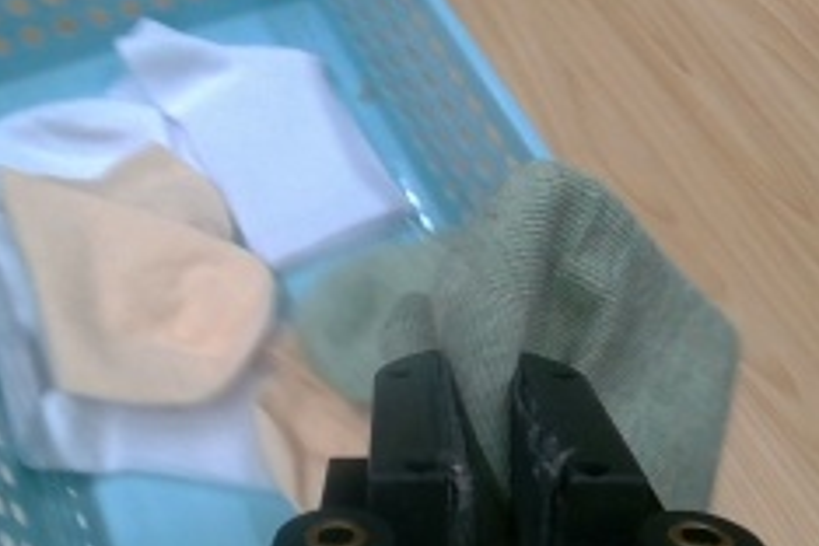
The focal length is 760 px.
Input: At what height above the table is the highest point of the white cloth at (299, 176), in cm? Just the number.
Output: 2.2
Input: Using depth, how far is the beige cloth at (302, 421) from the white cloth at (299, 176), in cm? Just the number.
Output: 11.4
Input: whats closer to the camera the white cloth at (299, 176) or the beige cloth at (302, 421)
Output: beige cloth
